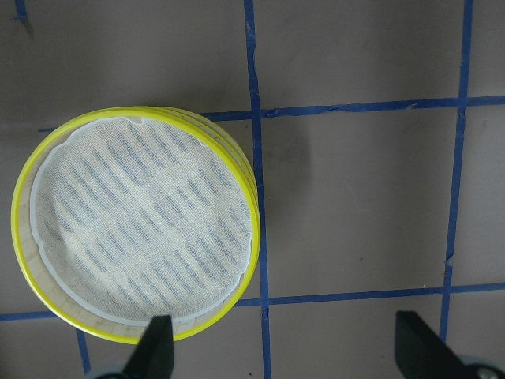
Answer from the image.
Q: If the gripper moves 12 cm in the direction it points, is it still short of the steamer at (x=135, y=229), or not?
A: Yes
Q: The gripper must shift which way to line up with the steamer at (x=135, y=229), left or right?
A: Left
